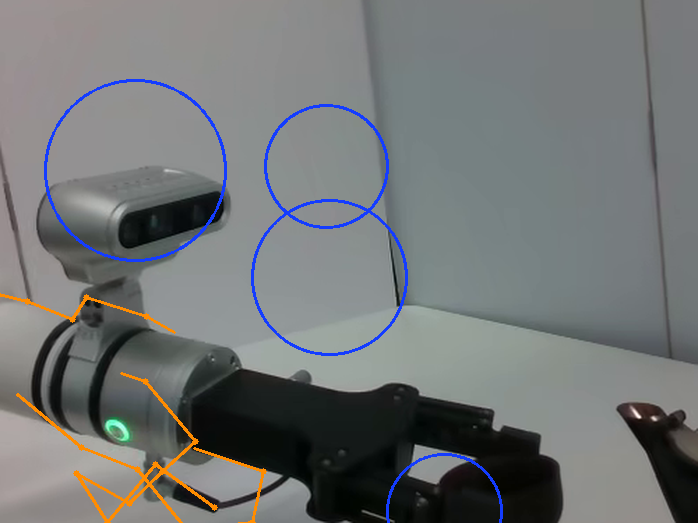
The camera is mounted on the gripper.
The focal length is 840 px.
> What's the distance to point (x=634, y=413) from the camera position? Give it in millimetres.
approximately 322 millimetres
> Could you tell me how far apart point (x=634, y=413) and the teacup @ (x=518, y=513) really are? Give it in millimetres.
approximately 60 millimetres
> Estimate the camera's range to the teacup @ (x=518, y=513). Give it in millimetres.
approximately 310 millimetres
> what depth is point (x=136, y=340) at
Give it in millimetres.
approximately 396 millimetres
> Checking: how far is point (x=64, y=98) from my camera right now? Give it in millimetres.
approximately 815 millimetres
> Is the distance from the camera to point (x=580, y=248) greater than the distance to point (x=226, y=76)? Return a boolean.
false
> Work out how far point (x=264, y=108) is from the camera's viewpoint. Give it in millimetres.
approximately 912 millimetres
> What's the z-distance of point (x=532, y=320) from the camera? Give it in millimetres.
approximately 832 millimetres
